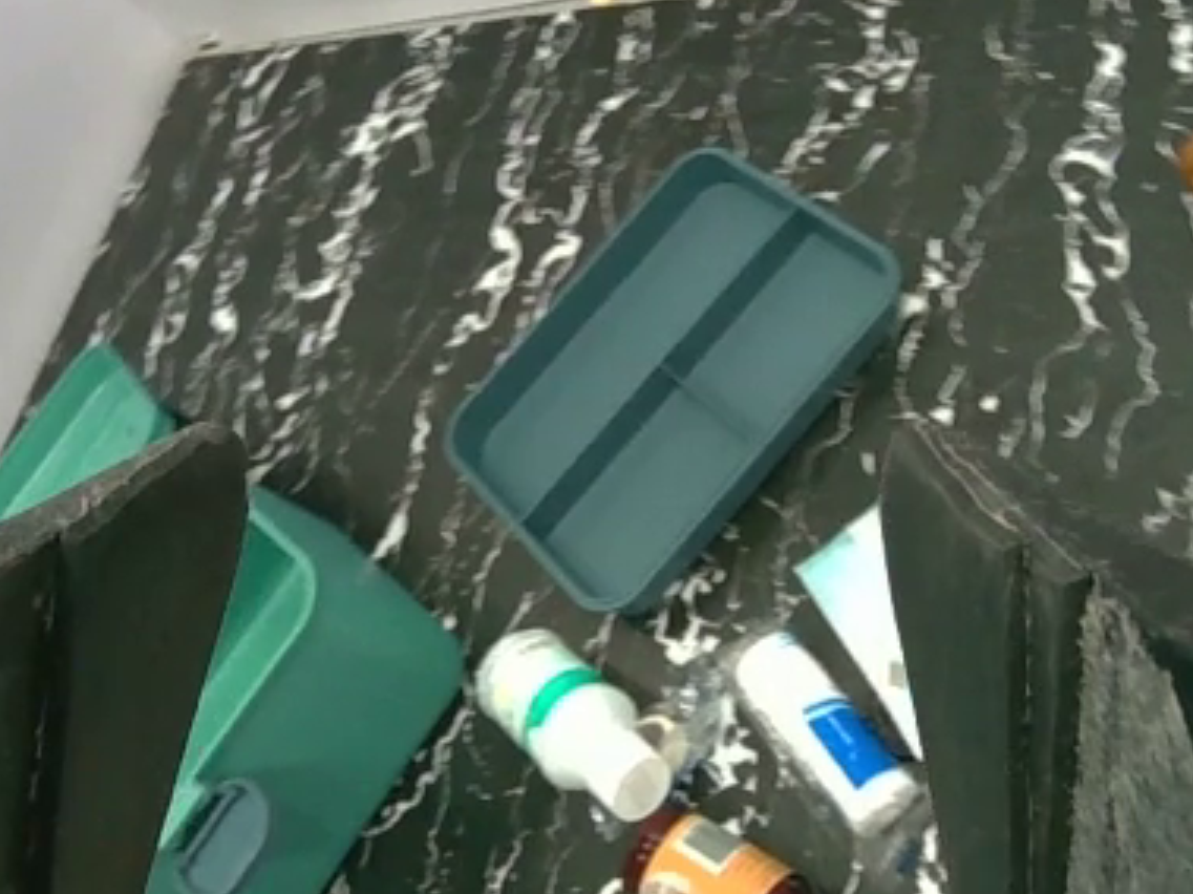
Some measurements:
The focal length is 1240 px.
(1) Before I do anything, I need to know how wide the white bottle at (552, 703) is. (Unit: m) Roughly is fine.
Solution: 0.04 m
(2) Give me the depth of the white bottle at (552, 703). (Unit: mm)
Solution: 515 mm
